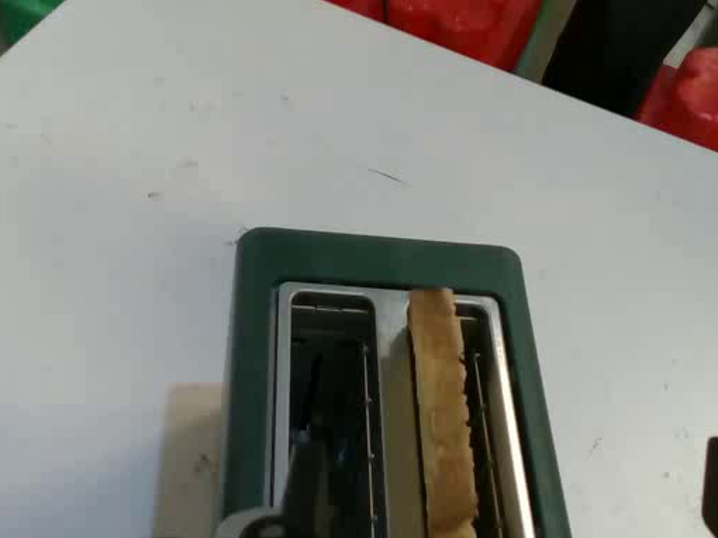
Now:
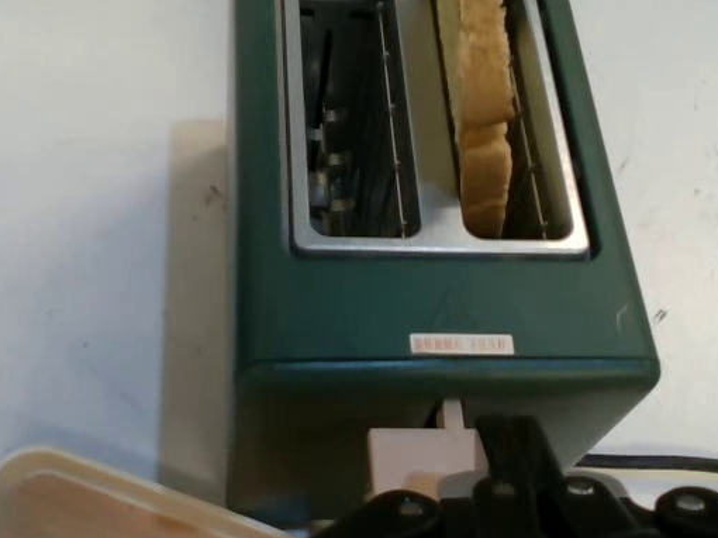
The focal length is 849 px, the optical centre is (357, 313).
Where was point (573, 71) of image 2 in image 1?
[538, 432]
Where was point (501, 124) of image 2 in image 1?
[467, 518]
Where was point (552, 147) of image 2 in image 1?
[517, 514]
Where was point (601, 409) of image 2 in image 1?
out of view
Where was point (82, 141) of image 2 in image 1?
[83, 404]
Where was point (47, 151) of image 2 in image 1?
[49, 414]
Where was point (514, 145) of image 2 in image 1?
[484, 494]
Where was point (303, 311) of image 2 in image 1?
out of view
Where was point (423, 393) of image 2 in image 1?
out of view
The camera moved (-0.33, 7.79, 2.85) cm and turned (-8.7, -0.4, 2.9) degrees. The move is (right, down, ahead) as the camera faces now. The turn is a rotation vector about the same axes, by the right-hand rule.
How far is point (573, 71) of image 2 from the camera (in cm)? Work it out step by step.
Match in image 1: (538, 432)
Lens distortion: small
Without the rotation = (538, 432) rotated by (8.7, 0.4, -2.9) degrees = (545, 293)
Disparity in y = 293 - 71 = 222 px
Pixels from centre = 293 - 313 = -20 px
Depth = (focal length · move down - pixels from centre · move ahead) / disparity = (849 · 7.79 - (-20) · 2.85) / 222 = (6613.71 - (-57)) / 222 = 6670.71 / 222 = 30.0 cm
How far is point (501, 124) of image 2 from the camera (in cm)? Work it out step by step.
Match in image 1: (467, 518)
Lens distortion: small
Without the rotation = (467, 518) rotated by (8.7, 0.4, -2.9) degrees = (477, 380)
Disparity in y = 380 - 124 = 256 px
Pixels from centre = 380 - 313 = 67 px
Depth = (focal length · move down - pixels from centre · move ahead) / disparity = (849 · 7.79 - 67 · 2.85) / 256 = (6613.71 - 190.95) / 256 = 6422.76 / 256 = 25.1 cm
